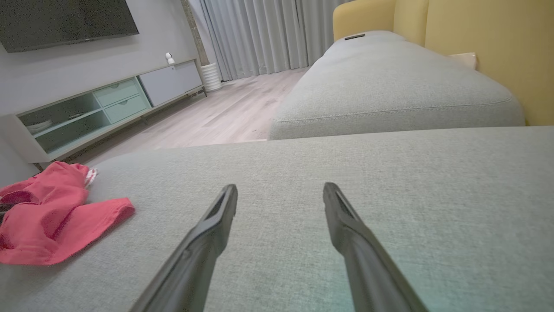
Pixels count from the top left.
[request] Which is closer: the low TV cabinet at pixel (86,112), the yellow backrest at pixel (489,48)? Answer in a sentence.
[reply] In the comparison between the low TV cabinet at pixel (86,112) and the yellow backrest at pixel (489,48), the closer to the camera is the yellow backrest.
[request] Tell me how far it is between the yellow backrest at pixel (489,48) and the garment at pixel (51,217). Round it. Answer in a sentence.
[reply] The 3D distance between the yellow backrest at pixel (489,48) and the garment at pixel (51,217) comes to 3 ft.
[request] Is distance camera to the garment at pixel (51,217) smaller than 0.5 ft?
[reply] No
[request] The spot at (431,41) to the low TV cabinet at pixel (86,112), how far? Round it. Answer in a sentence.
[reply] Between the spot at (431,41) and the low TV cabinet at pixel (86,112), the distance is 8 ft.
